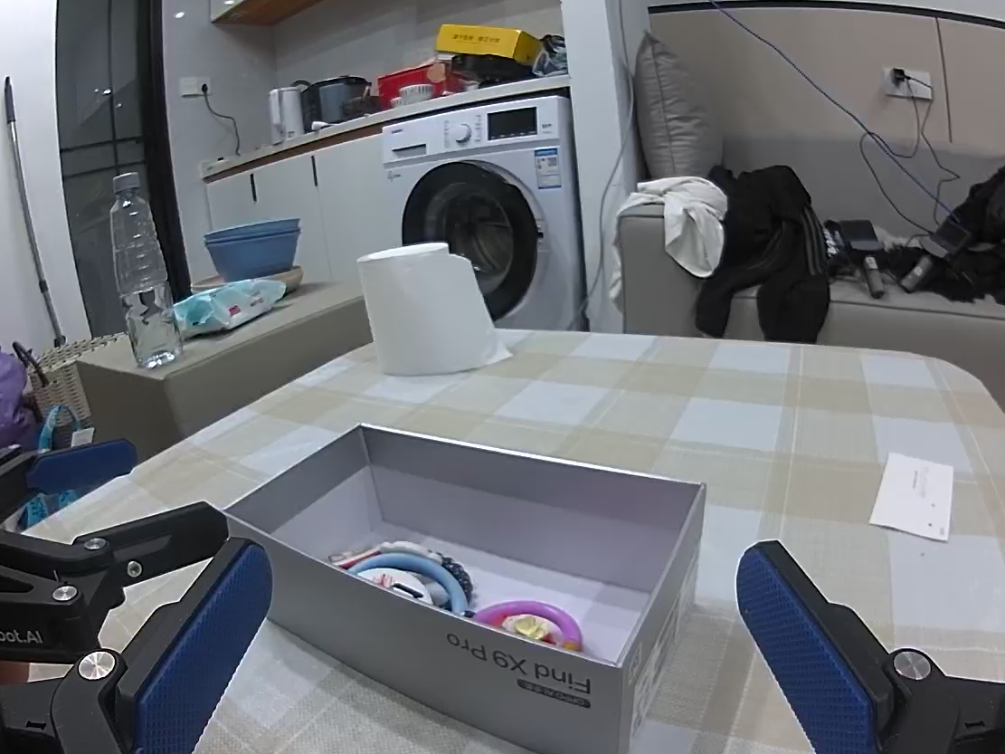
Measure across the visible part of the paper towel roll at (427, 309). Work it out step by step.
Real span ≈ 11.7 cm
Edges: (370, 323), (482, 297)
Apparent span = sqrt((482 - 370)^2 + (323 - 297)^2) = 115 px
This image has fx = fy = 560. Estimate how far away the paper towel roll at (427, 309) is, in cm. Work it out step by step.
Depth = focal length * real span / apparent span = 560 * 11.7 / 115 = 57.0 cm
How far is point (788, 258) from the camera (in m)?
1.14
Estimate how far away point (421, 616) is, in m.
0.16
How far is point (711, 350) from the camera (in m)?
0.53
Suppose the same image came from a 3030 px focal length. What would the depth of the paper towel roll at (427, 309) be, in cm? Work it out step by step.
Depth = focal length * real span / apparent span = 3030 * 11.7 / 115 = 308.3 cm
